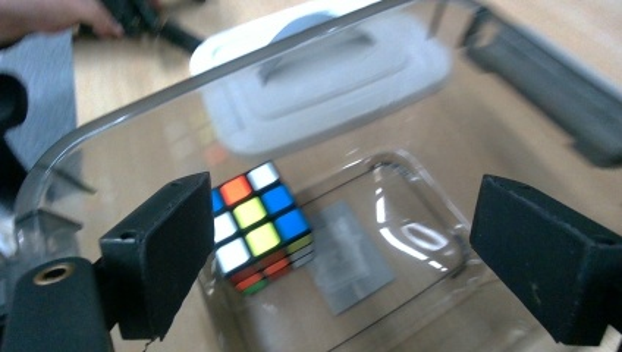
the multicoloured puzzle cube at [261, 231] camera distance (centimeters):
19.2
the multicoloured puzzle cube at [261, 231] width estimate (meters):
0.055
